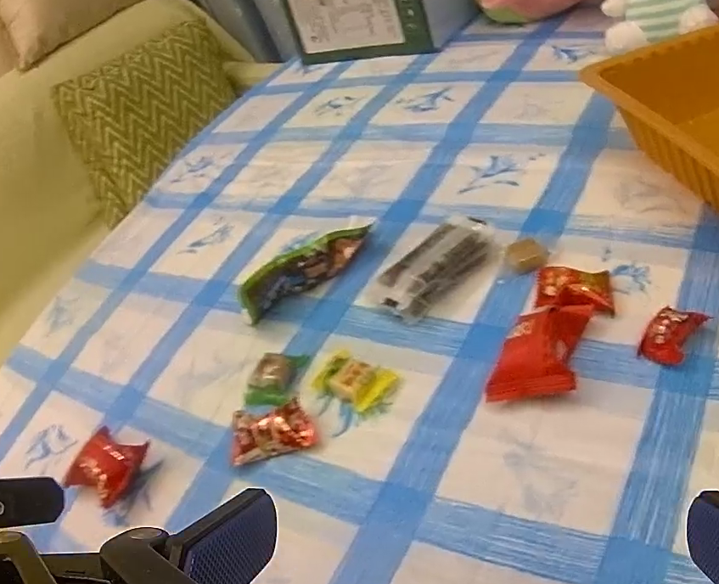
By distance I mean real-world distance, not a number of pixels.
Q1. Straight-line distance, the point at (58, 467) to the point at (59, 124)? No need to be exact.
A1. Around 1173 mm

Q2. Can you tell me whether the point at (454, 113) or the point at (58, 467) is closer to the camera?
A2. The point at (58, 467)

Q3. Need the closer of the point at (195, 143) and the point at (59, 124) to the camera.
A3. The point at (195, 143)

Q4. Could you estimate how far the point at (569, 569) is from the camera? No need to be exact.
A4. Around 246 mm

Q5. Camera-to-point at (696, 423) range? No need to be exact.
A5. Around 272 mm

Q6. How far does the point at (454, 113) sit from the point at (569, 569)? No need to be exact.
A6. Around 438 mm

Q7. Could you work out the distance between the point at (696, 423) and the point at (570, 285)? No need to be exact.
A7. Around 108 mm

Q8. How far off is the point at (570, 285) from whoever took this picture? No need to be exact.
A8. Around 345 mm

